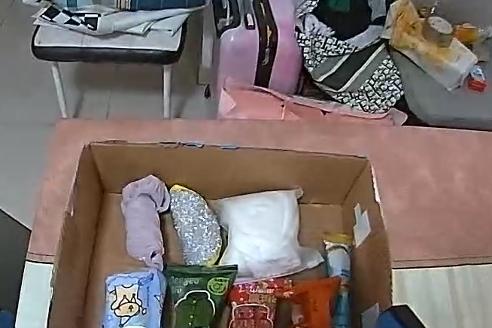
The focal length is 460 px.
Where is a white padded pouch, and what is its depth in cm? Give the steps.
Position in the image: (260, 229)
Edge pixels: (259, 191), (273, 277)
Apparent size = √((273 - 259)² + (277 - 191)²) = 87 px
Real size ≈ 10.5 cm
Distance = focal length × real size / apparent size = 460 × 10.5 / 87 = 55.5 cm
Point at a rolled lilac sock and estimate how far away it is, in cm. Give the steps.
Position in the image: (145, 222)
Edge pixels: (145, 177), (145, 266)
Apparent size = 266 - 177 = 89 px
Real size ≈ 10.7 cm
Distance = focal length × real size / apparent size = 460 × 10.7 / 89 = 55.3 cm
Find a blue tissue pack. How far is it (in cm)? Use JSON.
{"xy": [132, 312], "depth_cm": 48.5}
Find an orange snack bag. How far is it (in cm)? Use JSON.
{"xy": [309, 316], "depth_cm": 45.5}
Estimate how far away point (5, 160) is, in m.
1.526
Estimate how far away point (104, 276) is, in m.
0.543
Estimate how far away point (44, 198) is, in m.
0.604
